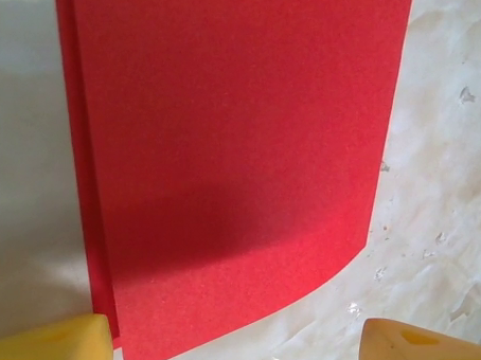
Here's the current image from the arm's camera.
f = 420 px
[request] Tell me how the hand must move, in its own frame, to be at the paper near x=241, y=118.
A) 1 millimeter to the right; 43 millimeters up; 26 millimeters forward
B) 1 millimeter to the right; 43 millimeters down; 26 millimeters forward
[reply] A
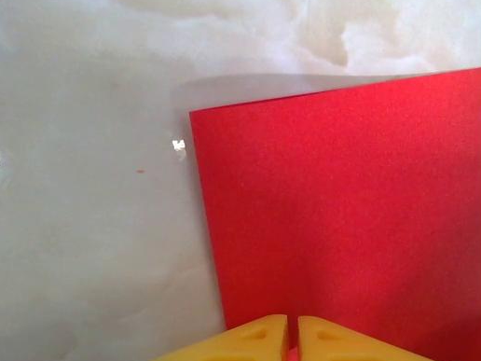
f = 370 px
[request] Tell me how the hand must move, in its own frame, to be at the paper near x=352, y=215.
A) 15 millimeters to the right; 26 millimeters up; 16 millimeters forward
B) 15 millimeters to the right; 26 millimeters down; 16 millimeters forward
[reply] A
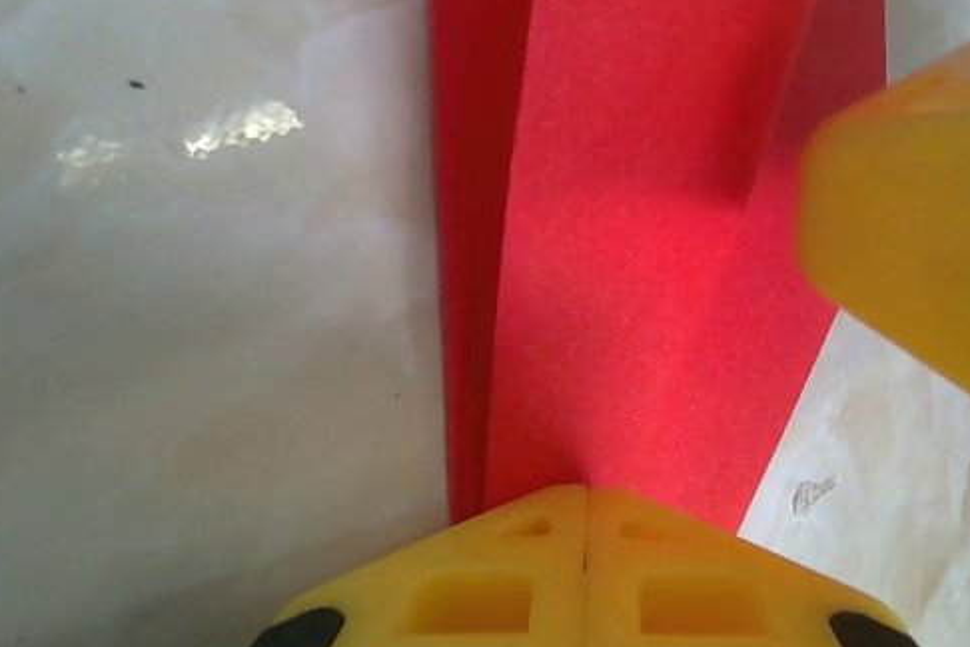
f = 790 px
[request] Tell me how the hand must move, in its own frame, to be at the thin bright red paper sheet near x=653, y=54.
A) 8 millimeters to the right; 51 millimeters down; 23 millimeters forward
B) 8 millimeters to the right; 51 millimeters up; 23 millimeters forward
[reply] B
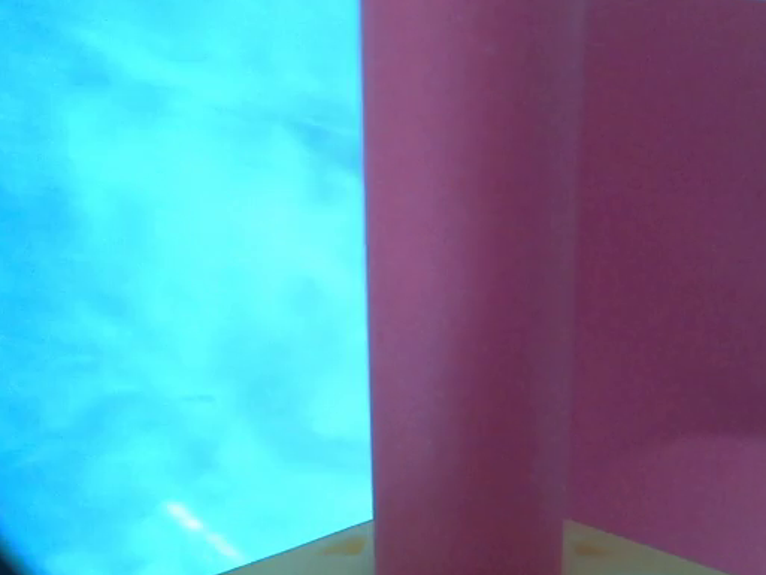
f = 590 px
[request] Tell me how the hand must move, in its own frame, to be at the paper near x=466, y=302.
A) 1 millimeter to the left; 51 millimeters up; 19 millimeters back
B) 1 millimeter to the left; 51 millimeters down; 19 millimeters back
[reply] A
